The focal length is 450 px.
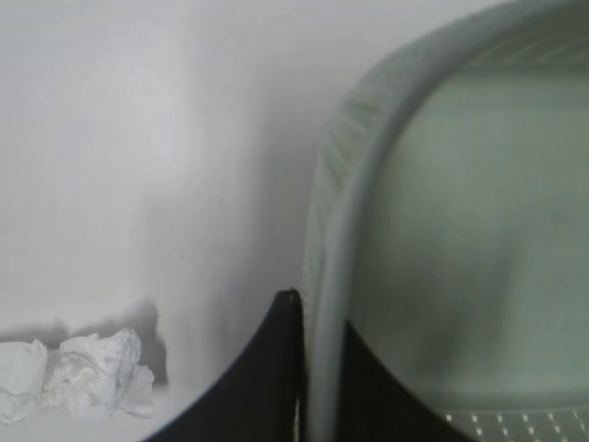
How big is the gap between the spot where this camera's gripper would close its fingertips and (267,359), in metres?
0.037

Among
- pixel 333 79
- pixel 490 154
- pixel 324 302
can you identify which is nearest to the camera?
pixel 324 302

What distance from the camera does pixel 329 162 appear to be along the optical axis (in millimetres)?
197

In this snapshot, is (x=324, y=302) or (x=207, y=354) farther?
(x=207, y=354)

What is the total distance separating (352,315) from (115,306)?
107mm

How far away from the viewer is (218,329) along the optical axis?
213 mm

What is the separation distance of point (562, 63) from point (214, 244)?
158mm

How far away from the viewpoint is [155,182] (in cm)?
19.6

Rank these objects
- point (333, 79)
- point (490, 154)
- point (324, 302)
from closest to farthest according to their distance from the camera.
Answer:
point (324, 302), point (490, 154), point (333, 79)

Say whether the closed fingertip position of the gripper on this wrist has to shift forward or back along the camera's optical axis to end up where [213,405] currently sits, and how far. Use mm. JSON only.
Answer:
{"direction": "back", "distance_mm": 50}

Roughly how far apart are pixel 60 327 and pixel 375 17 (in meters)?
0.194

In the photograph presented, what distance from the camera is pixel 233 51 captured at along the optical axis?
18.8cm

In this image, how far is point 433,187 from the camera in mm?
173

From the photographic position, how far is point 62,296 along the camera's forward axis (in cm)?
20.1

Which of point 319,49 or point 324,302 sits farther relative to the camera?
point 319,49

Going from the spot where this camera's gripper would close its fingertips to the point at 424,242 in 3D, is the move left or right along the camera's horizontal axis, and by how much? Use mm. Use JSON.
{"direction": "right", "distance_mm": 48}

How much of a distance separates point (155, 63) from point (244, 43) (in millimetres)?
37

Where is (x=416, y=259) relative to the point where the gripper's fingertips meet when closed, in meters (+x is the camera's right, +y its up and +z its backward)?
(0.045, 0.012, -0.058)

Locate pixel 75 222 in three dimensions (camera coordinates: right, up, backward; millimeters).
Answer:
(-95, -6, -195)

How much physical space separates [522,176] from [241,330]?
139mm

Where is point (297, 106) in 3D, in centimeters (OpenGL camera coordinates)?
(0.0, 4.4, -19.6)

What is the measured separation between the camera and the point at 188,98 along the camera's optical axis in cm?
19.0

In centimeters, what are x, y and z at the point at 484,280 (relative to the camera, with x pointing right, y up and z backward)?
(7.6, -2.9, -18.5)

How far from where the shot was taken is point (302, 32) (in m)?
0.190

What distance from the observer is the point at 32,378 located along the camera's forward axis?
18.9 centimetres

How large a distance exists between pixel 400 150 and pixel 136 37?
0.375 feet

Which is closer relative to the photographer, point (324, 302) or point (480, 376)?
point (324, 302)
